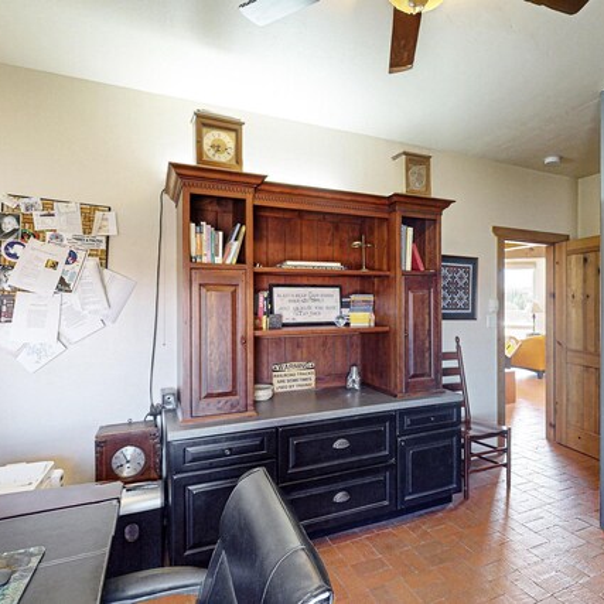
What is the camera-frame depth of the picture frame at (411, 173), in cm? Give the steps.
Edge pixels: (410, 151), (410, 194)
True size parallel to the image plane: about 30.4 cm
Size in pixels = 194 - 151 = 43 px
Focal length: about 410 px
Distance = focal length * true size / size in pixels = 410 * 30.4 / 43 = 289.9 cm
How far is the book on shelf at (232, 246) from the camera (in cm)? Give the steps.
Edge pixels: (239, 223), (228, 264)
True size parallel to the image plane: about 24.0 cm
Size in pixels = sqrt((239 - 228)^2 + (264 - 223)^2) = 42 px
Distance = focal length * true size / size in pixels = 410 * 24.0 / 42 = 234.3 cm
